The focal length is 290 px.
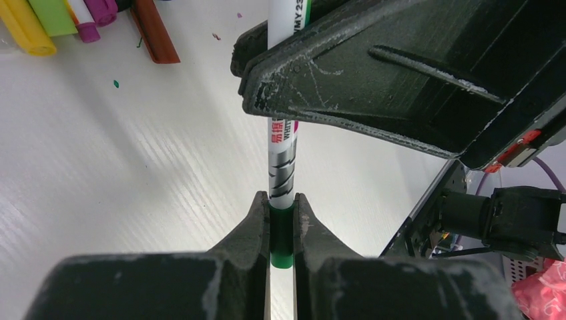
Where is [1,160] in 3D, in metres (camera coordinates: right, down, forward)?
(-0.135, 0.000, 0.135)

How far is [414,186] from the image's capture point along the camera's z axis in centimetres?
39.9

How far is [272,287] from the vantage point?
0.216 ft

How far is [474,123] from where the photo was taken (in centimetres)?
9.6

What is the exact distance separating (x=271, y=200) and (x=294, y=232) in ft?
0.06

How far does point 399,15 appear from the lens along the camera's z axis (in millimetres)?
73

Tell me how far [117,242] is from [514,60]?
0.20m

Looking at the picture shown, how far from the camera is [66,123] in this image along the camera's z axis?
5.88 inches

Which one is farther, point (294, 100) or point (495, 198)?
point (495, 198)

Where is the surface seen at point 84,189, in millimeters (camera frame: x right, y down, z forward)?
(-111, 16, 156)

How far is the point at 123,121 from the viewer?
166 mm

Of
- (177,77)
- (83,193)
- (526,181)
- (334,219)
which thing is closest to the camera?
(83,193)

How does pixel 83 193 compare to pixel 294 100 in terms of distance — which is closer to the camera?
pixel 294 100

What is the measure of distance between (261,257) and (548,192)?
0.41 metres

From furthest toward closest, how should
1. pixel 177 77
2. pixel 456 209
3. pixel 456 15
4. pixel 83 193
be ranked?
1. pixel 456 209
2. pixel 177 77
3. pixel 83 193
4. pixel 456 15

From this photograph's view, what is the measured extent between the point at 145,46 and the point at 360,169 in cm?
23.4

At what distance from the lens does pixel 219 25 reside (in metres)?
0.20

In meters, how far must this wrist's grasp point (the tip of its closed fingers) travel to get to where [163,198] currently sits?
0.09

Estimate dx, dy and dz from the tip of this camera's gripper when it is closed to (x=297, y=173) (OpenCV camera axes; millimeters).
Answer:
(11, -7, 108)

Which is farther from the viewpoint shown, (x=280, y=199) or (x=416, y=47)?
(x=280, y=199)

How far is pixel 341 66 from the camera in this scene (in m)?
0.08

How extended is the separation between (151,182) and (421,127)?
15.5 cm

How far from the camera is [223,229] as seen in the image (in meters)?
0.21

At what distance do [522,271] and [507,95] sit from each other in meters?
0.81

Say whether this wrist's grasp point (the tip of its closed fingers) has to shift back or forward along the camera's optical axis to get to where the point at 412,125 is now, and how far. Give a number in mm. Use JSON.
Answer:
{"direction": "back", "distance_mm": 49}

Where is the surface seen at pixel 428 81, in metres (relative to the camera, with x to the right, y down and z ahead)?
(0.045, -0.026, 0.092)

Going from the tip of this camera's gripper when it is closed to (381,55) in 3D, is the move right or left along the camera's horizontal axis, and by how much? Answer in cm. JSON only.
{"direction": "right", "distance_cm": 2.8}
